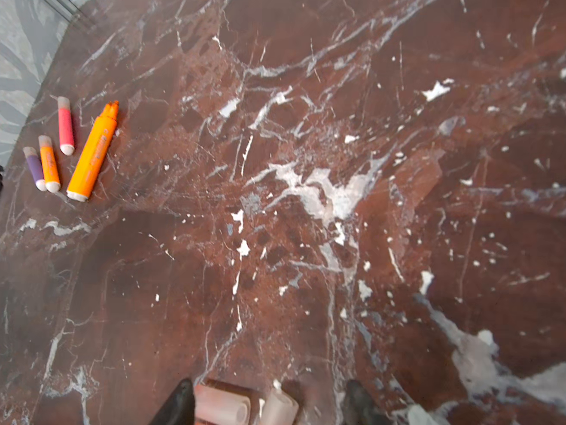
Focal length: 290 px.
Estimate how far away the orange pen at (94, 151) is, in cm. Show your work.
Real span: about 12.2 cm
Edges: (75, 199), (115, 101)
Span in the image = sqrt((115 - 75)^2 + (199 - 101)^2) = 106 px
Depth = focal length * real span / span in the image = 290 * 12.2 / 106 = 33.4 cm
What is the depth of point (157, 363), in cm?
20.3
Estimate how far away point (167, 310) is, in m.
0.215
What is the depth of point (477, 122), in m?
0.145
